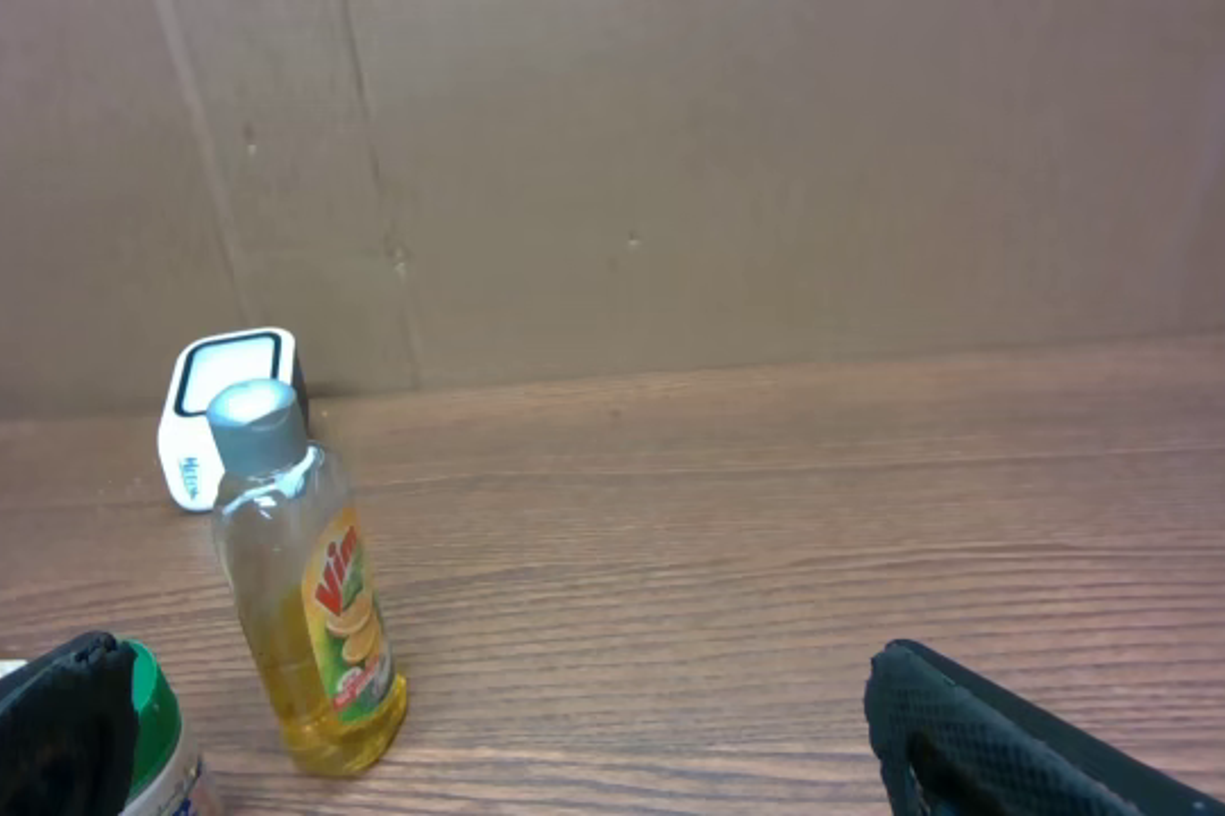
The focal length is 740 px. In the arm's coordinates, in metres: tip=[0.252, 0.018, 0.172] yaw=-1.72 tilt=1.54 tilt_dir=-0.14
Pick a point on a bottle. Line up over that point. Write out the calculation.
Bottle: pixel (309, 576)
Spot straight below the gripper: below the picture
Gap right in the picture ≈ -0.088 m
Gap up in the picture ≈ 0.141 m
Picture right, in the arm's axes = (cos(yaw), sin(yaw)) = (cos(-1.72), sin(-1.72)) = (-0.149, -0.989)
Picture up, in the arm's axes = (-sin(yaw), cos(yaw)) = (0.989, -0.149)
Move = gap right × picture right + gap up × picture up = -0.088 × (-0.149, -0.989) + 0.141 × (0.989, -0.149) = (0.153, 0.066) m
Goal = tip + move = (0.252, 0.018) + (0.153, 0.066) = (0.405, 0.084) m
Distance to move = √(0.153² + 0.066²) = 0.167 m
Already lined up (within 0.02 m)? 0.167 ≥ 0.02, so no
